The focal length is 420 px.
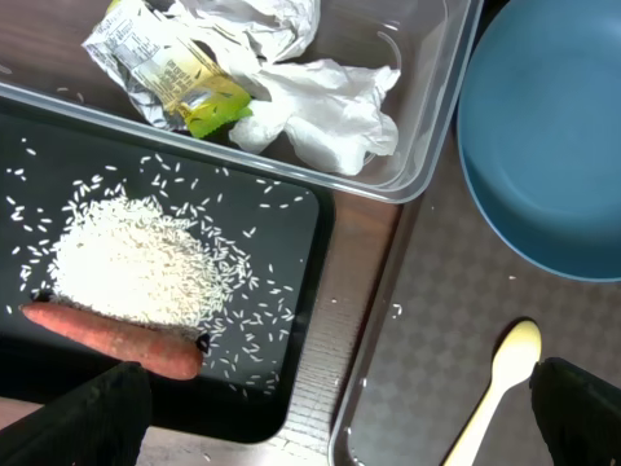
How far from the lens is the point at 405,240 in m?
0.31

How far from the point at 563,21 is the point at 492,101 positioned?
0.236 feet

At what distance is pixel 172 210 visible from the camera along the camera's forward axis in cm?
30.8

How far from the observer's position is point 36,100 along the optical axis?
21.1cm

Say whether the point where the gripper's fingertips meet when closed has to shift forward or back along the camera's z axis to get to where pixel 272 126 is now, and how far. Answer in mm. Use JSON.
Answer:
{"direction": "forward", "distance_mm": 179}

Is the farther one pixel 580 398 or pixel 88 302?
pixel 88 302

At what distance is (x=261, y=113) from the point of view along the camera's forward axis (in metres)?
0.27

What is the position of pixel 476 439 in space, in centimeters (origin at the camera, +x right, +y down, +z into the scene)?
(13.1, 16.3, 32.1)

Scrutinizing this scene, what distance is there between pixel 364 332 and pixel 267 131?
162 millimetres

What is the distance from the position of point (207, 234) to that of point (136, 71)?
11.8 centimetres

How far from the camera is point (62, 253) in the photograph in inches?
12.25

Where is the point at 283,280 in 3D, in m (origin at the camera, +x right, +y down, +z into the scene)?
(-0.019, 0.035, 0.313)

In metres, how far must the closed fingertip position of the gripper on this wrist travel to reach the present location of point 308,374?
0.24

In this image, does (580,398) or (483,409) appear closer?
(580,398)

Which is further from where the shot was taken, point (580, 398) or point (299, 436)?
point (299, 436)

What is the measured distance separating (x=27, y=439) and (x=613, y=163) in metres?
0.36

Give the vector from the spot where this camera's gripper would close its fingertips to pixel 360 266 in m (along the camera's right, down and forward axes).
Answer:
(0.032, -0.009, 0.218)

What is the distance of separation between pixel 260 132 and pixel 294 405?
0.670 ft

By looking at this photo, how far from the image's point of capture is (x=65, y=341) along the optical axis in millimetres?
319

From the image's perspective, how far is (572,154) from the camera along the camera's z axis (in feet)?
0.98

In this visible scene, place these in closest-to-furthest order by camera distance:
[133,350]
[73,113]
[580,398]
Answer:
1. [580,398]
2. [73,113]
3. [133,350]

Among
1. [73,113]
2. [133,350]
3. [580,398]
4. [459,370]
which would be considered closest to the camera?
[580,398]

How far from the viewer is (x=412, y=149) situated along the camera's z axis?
8.79 inches

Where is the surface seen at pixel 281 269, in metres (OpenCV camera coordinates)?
(-0.021, 0.027, 0.312)

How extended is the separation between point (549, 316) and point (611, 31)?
0.693 feet

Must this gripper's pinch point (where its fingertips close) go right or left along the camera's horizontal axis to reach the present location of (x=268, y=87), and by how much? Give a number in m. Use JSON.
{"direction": "left", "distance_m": 0.031}

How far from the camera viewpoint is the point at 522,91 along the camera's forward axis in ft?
0.96
